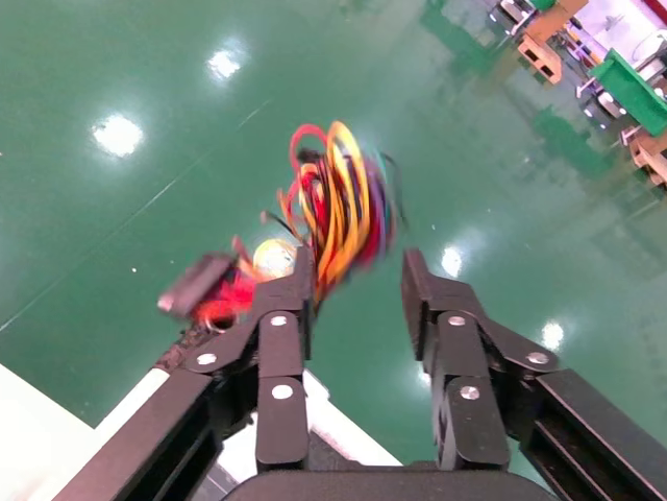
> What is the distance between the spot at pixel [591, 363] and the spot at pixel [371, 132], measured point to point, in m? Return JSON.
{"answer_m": 1.40}
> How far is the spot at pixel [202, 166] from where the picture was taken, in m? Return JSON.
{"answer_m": 1.47}
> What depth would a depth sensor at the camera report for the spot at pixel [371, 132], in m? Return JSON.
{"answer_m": 2.03}
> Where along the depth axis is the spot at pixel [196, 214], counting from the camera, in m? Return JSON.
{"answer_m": 1.37}
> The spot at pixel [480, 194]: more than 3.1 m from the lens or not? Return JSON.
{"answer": false}
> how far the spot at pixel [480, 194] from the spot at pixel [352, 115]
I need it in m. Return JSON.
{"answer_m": 0.74}
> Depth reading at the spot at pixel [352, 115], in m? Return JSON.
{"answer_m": 2.03}
